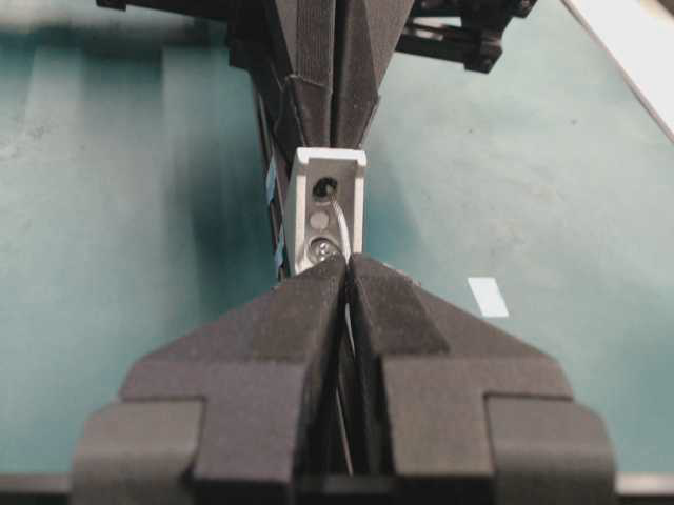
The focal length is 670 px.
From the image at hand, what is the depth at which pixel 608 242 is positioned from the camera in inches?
10.73

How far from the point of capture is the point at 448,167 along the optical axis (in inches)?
11.38

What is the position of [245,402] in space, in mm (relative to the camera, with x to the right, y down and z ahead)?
(-11, 21, 89)

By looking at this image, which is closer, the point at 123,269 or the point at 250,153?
the point at 123,269

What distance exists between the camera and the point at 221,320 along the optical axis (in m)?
0.112

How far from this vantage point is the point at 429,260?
0.247 meters

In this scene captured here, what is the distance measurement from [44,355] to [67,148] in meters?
0.094

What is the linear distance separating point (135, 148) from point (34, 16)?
10.7 cm

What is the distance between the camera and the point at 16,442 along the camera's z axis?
0.568 feet

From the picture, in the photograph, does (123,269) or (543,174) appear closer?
(123,269)

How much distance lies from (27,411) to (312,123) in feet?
0.360

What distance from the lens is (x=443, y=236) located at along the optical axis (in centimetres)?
25.8

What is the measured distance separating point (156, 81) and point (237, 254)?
0.107 meters

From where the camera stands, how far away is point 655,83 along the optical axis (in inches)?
14.78

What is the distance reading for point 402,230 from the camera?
256 millimetres

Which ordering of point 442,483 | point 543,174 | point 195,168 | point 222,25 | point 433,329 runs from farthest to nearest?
point 222,25 → point 543,174 → point 195,168 → point 433,329 → point 442,483

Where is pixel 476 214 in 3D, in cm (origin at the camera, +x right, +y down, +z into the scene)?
(6.1, -1.4, 27.0)

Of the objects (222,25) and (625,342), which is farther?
(222,25)

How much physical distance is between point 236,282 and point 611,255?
0.151m

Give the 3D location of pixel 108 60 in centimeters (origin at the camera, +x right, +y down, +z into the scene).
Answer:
(-9.7, -8.4, 29.8)

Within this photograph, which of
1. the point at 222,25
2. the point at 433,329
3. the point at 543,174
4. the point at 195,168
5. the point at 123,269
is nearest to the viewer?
the point at 433,329

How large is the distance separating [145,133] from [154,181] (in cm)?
2.9

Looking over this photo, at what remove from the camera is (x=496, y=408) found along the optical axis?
0.089 meters
